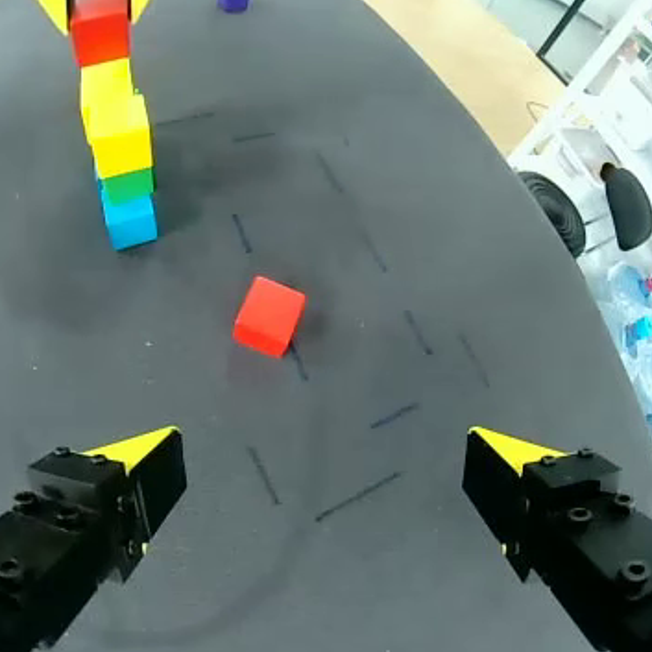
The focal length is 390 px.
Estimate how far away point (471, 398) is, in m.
0.250
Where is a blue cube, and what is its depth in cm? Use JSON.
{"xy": [132, 226], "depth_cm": 20.9}
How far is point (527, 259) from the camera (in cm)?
32.2
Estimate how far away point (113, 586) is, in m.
0.141
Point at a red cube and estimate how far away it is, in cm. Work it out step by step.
Position in the image: (266, 320)
Opposite edges: (243, 307), (294, 327)
Size in the image = √((294 − 243)² + (327 − 307)²) = 55 px
Physical size ≈ 2.9 cm
Distance from the camera = focal length × physical size / size in the image = 390 × 2.9 / 55 = 20.6 cm
